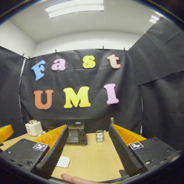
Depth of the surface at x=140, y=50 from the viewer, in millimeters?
Around 942 millimeters
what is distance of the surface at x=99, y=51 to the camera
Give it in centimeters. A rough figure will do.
Around 134 centimeters
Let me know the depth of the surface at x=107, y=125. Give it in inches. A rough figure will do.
Around 40 inches
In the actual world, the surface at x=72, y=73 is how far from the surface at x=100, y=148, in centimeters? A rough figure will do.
Around 114 centimeters
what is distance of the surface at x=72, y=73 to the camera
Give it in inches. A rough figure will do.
Around 47 inches
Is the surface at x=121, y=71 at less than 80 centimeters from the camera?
No
